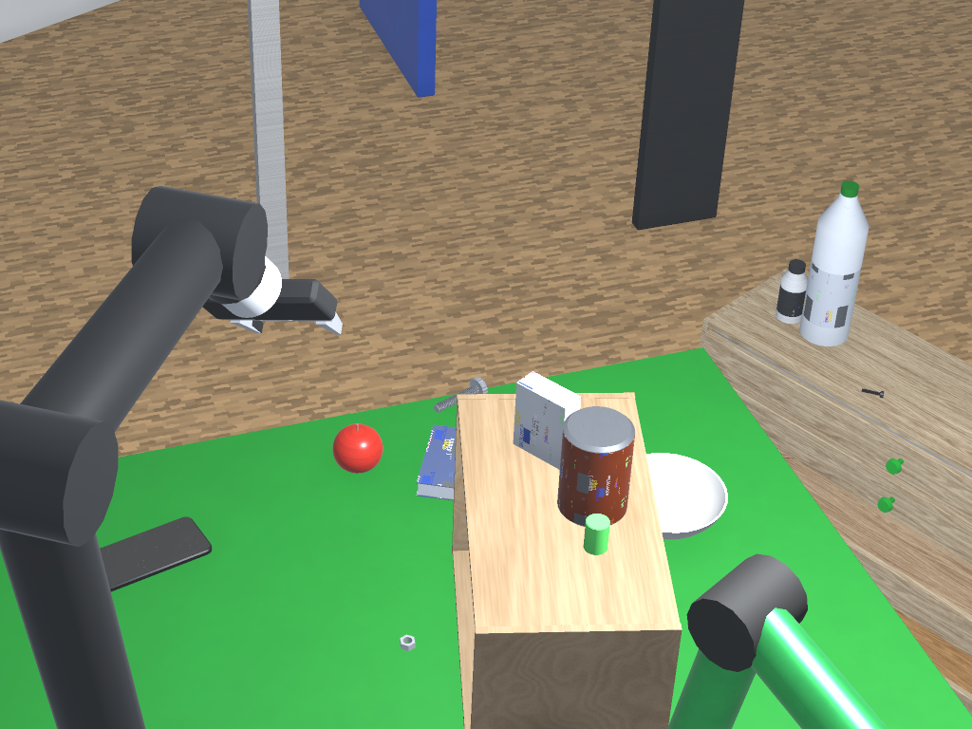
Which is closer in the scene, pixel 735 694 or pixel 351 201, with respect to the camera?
pixel 735 694

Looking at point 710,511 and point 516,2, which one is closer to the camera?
point 710,511

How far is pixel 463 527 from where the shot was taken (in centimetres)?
220.2

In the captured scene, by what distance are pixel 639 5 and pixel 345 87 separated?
99.0cm

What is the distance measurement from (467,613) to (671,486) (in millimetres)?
348

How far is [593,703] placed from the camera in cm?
186.2

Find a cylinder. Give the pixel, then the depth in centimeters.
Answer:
(596, 533), 186.7 centimeters

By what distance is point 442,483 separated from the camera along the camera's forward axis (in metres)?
2.303

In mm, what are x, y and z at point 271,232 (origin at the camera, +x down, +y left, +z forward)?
(-283, 459, 3923)

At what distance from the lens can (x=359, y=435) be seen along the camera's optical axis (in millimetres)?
2315

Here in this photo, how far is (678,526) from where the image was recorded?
2281 mm

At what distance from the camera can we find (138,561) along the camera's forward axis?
7.190 ft

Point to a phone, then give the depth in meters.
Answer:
(153, 551), 2.205 meters

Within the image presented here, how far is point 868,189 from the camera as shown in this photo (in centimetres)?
458.0

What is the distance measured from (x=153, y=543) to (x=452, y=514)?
0.368 m

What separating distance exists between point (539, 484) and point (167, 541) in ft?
1.690

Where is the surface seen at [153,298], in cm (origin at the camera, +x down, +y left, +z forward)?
(-5.7, 28.6, 157.9)

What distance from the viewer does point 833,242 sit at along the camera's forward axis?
316.5 centimetres

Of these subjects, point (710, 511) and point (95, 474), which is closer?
point (95, 474)
